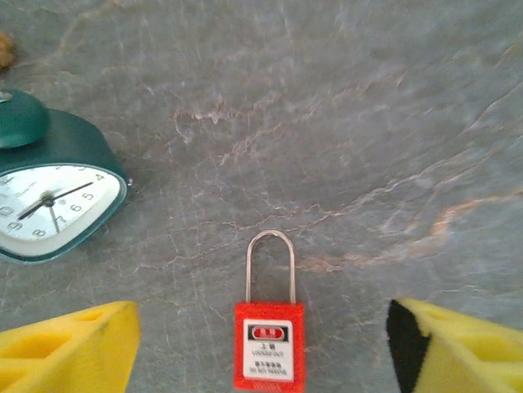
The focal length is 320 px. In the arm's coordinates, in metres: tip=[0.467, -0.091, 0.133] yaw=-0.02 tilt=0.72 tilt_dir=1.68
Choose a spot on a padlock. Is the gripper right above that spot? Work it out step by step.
Padlock: at (270, 351)
Spot straight below the gripper: (283, 300)
Gap right in the image: about -0.007 m
Gap up in the image: about -0.026 m
Image right, in the arm's axes = (cos(yaw), sin(yaw)) = (cos(-0.02), sin(-0.02)) = (1.000, -0.020)
Image up, in the arm's axes = (-sin(yaw), cos(yaw)) = (0.020, 1.000)
Move = gap right * image right + gap up * image up = -0.007 * (1.000, -0.020) + (-0.026) * (0.020, 1.000) = (-0.008, -0.026) m
New position = tip + move = (0.467, -0.091) + (-0.008, -0.026) = (0.459, -0.117) m
Length of the move = sqrt((-0.008)^2 + (-0.026)^2) = 0.027 m
Lined up (within 0.02 m)? 0.027 >= 0.02, so no
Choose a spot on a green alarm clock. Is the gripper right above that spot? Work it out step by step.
Green alarm clock: at (64, 182)
Spot straight below the gripper: (283, 300)
Gap right in the image: about -0.125 m
Gap up in the image: about 0.069 m
Image right, in the arm's axes = (cos(yaw), sin(yaw)) = (cos(-0.02), sin(-0.02)) = (1.000, -0.020)
Image up, in the arm's axes = (-sin(yaw), cos(yaw)) = (0.020, 1.000)
Move = gap right * image right + gap up * image up = -0.125 * (1.000, -0.020) + 0.069 * (0.020, 1.000) = (-0.124, 0.072) m
New position = tip + move = (0.467, -0.091) + (-0.124, 0.072) = (0.343, -0.019) m
Length of the move = sqrt((-0.124)^2 + 0.072^2) = 0.143 m
Lined up (within 0.02 m)? 0.143 >= 0.02, so no
